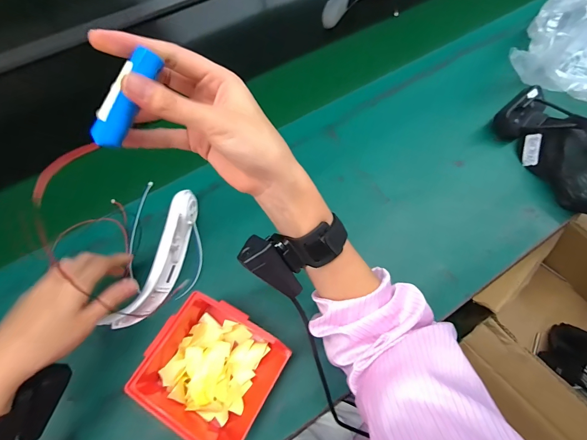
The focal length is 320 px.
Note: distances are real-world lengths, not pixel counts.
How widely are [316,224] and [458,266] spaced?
30.2 centimetres

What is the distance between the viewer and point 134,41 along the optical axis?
0.214 m

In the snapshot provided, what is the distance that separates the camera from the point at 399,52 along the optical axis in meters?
0.740

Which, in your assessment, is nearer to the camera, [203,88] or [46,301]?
[203,88]

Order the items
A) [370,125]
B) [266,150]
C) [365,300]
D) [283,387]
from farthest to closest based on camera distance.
[370,125]
[283,387]
[365,300]
[266,150]

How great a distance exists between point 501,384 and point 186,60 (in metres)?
0.643

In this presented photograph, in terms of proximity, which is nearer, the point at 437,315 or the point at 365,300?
the point at 365,300

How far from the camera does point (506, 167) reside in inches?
20.47

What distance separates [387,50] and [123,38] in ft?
2.156

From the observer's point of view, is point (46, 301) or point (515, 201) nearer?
point (46, 301)

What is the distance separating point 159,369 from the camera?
1.265 feet

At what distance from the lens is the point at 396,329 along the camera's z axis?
0.311 metres

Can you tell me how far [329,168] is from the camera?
20.97 inches

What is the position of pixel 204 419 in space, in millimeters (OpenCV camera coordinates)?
(-101, 229, 374)

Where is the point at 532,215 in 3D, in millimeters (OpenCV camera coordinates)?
(373, -8, 481)

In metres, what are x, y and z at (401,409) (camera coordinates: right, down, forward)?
(0.087, 0.150, 0.251)

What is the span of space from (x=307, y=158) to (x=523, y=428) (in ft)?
1.827

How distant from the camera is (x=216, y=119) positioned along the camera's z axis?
0.226 m

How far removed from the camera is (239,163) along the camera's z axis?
0.785 feet

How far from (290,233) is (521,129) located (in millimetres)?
476

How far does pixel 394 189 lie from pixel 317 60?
352 mm

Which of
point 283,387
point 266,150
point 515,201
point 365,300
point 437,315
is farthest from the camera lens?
point 515,201

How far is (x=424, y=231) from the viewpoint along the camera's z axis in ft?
1.648
